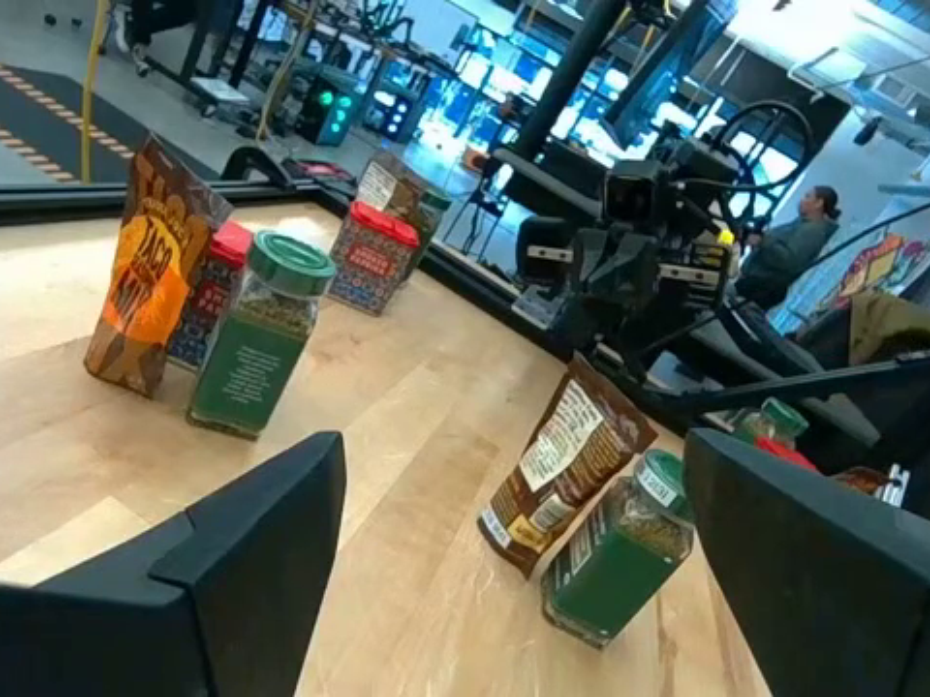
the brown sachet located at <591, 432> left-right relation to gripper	right
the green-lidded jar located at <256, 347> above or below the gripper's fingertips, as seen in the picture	above
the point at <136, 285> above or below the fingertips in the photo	above
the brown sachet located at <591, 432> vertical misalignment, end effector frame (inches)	4.0 down
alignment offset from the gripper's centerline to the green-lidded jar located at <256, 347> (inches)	4.2 to the left; 1.9 down
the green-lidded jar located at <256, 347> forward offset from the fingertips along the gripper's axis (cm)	20.1
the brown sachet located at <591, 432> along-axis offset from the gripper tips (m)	0.212
